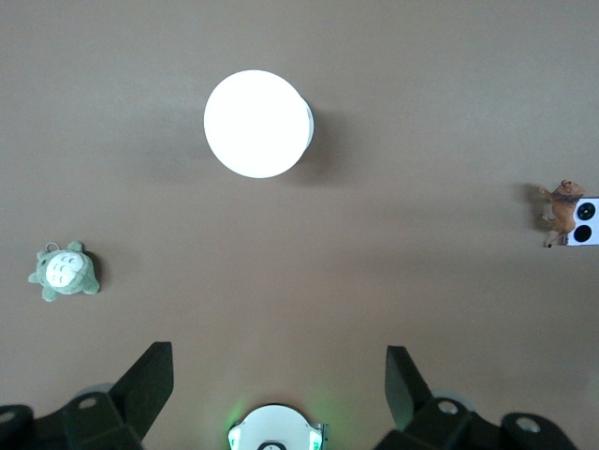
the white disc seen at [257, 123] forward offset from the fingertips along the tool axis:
10in
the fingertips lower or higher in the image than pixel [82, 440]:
higher
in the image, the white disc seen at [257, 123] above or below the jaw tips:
above
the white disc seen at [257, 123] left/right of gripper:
left
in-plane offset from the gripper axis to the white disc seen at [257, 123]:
left 2in, up 6in
